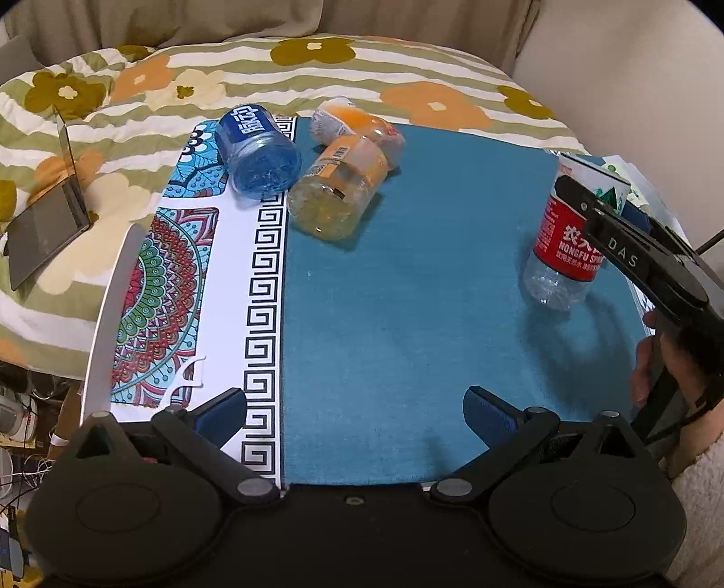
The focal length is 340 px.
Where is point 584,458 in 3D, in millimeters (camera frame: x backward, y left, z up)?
(-62, -55, -35)

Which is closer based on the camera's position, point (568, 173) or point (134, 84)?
point (568, 173)

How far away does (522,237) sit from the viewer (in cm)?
31.5

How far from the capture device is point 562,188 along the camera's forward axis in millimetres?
199

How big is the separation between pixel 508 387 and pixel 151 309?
0.933 ft

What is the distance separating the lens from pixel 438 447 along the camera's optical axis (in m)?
0.215

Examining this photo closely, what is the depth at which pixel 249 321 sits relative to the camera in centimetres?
24.2

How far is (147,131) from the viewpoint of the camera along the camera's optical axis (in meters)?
0.609

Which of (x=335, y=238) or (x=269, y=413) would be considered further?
(x=335, y=238)

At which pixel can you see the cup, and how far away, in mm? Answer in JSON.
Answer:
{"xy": [573, 235], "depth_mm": 207}

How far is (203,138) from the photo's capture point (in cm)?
32.9

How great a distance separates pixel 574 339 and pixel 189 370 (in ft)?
1.076

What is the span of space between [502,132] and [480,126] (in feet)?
0.207

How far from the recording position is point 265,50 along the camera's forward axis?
802 mm

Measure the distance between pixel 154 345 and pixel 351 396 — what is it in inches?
5.89

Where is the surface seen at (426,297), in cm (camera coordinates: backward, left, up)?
(-26.9, -5.7, 1.3)

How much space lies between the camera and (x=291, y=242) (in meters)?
0.277

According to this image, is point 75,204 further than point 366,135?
Yes
